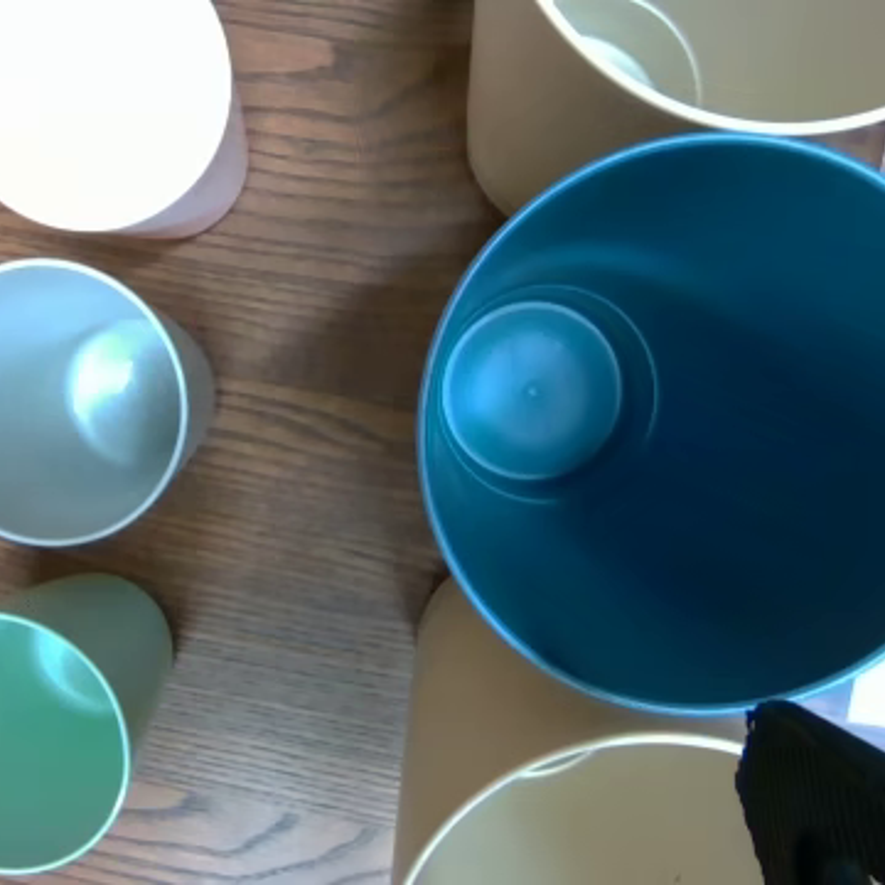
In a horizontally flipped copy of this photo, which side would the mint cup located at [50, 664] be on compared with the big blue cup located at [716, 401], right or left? right
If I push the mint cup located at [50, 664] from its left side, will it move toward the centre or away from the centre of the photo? toward the centre
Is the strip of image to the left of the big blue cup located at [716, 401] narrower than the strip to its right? no
